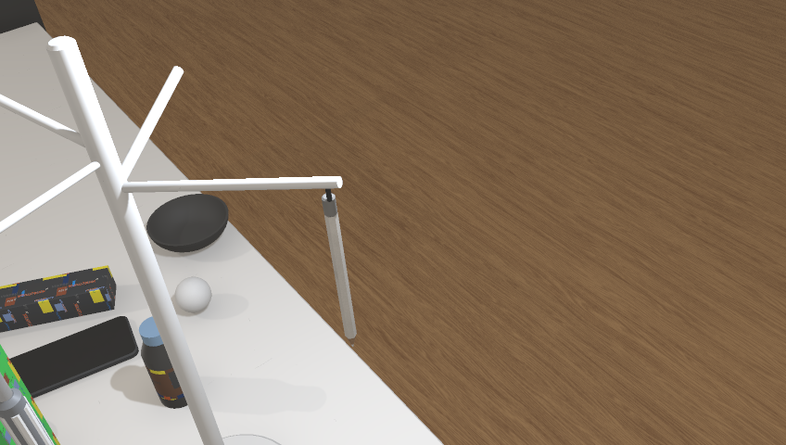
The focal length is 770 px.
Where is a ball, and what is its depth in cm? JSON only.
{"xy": [193, 294], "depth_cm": 90.6}
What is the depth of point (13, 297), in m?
0.926
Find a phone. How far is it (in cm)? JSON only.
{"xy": [76, 356], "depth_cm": 88.2}
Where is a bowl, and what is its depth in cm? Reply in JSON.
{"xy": [188, 222], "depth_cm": 106.2}
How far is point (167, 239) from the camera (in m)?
1.034
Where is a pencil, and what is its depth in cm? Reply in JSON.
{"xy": [339, 267], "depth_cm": 47.6}
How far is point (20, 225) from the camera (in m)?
1.093
